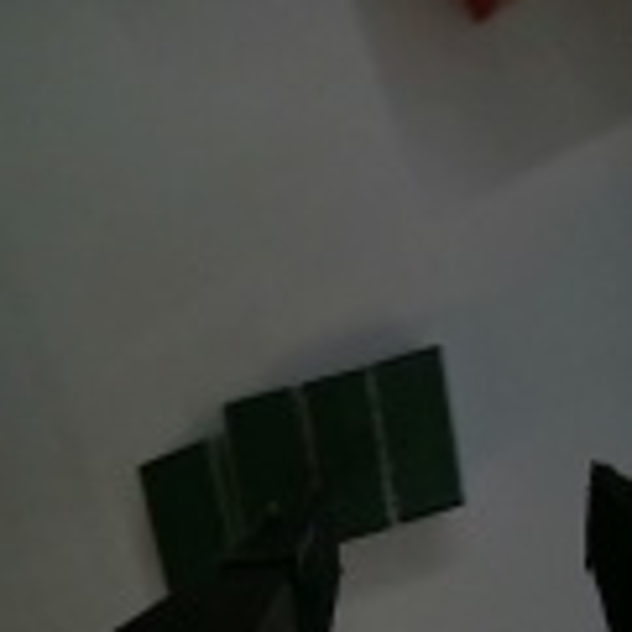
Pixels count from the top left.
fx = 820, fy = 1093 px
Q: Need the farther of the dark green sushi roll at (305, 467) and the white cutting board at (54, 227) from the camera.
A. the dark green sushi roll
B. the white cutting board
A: B
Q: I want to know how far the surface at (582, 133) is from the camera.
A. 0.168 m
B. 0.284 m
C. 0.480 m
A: B
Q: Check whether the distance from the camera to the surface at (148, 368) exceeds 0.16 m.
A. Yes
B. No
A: A
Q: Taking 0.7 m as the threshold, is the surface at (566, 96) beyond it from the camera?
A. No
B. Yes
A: A
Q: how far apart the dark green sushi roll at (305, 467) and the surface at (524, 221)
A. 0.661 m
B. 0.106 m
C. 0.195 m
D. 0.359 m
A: B
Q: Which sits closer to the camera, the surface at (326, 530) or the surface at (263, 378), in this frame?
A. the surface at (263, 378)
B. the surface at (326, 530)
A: B
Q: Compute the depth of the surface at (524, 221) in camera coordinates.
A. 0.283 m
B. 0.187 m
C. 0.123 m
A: A
